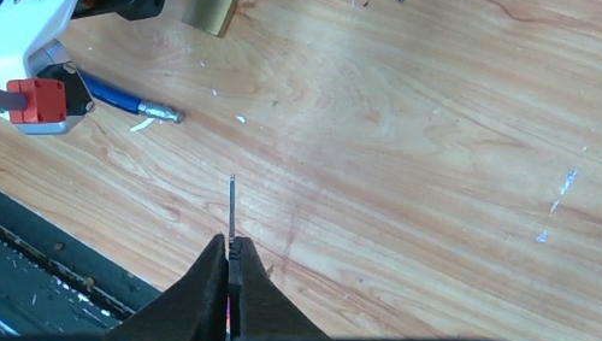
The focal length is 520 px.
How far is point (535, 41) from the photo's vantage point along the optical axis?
0.286 metres

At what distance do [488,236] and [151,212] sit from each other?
0.726 ft

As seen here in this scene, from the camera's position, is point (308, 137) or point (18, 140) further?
point (18, 140)

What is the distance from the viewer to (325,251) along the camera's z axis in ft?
1.070

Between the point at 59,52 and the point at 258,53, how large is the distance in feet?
0.444

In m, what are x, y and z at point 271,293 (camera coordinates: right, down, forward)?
(-0.006, 0.024, 0.099)

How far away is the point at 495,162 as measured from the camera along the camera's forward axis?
0.967ft

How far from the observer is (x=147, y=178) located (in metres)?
0.363

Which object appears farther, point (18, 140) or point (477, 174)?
point (18, 140)

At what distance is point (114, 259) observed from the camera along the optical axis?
374 mm

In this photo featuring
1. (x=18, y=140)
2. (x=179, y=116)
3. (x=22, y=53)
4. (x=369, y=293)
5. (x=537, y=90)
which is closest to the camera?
(x=22, y=53)

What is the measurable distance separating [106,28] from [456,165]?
0.848 feet

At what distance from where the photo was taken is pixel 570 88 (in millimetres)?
282

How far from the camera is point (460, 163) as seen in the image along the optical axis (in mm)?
300

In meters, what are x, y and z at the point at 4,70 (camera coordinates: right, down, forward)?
(-0.131, -0.044, 0.217)

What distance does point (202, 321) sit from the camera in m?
0.084

